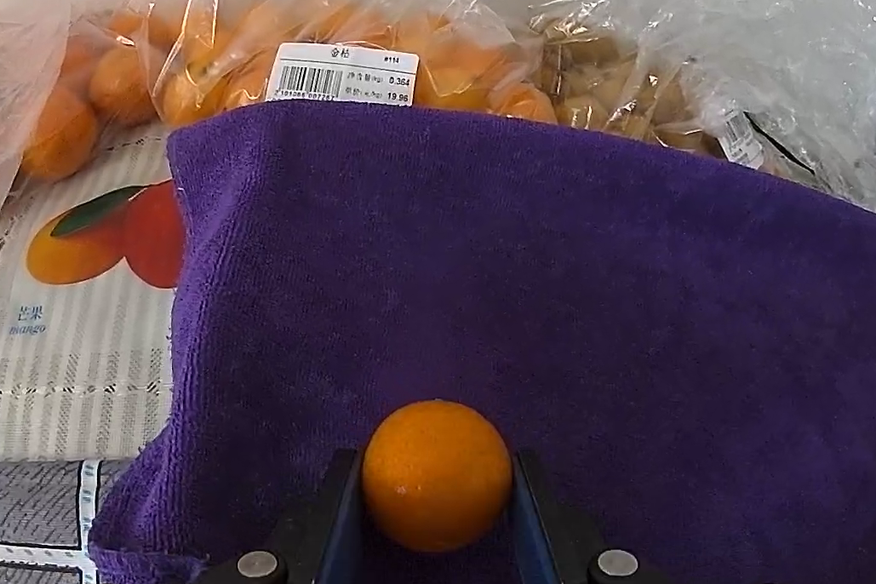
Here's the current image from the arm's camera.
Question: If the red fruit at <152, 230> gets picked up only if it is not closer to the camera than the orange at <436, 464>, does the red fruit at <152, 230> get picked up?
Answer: yes

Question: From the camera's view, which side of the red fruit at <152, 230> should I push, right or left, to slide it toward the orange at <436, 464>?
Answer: left

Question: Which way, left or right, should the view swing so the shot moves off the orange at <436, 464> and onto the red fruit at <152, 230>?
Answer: left

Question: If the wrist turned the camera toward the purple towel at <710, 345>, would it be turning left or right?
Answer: right

